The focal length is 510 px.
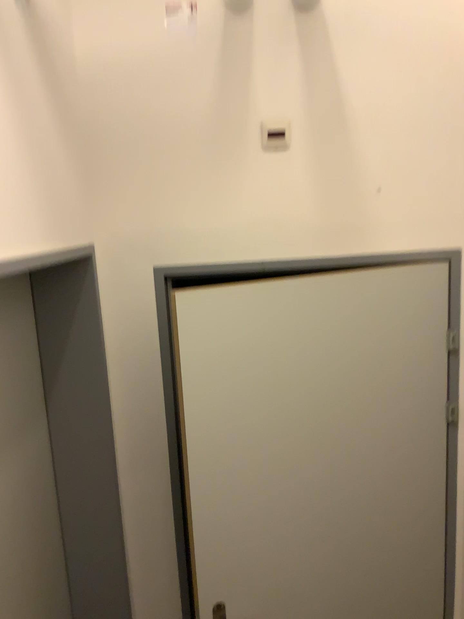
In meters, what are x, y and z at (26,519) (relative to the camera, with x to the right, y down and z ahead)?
(-0.57, 0.61, 1.43)

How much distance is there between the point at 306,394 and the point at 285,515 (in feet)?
1.22

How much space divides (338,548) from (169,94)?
1.52 meters

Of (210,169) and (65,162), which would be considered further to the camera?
(210,169)

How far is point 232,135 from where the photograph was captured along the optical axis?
1.60 meters

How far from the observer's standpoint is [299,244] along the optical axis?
1.66 m

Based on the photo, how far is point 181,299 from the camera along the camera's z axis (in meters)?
1.33

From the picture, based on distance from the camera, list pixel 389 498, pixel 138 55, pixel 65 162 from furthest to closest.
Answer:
pixel 389 498 > pixel 138 55 > pixel 65 162

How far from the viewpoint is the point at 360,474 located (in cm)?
162

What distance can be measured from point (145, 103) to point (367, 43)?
70cm

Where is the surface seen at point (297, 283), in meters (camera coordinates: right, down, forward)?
(0.19, -0.06, 1.43)

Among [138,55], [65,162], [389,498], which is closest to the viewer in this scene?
[65,162]

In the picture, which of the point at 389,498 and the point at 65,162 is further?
the point at 389,498

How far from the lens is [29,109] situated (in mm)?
1162

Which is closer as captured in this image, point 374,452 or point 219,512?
point 219,512

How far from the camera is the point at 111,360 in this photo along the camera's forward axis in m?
1.72

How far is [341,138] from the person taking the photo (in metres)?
1.60

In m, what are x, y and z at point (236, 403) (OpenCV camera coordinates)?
(0.02, 0.28, 1.41)

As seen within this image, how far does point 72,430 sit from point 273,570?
0.75 meters

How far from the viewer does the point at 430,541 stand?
1798 millimetres

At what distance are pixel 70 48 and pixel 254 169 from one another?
2.17ft

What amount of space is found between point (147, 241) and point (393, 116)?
871mm

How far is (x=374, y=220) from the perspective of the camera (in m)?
1.65
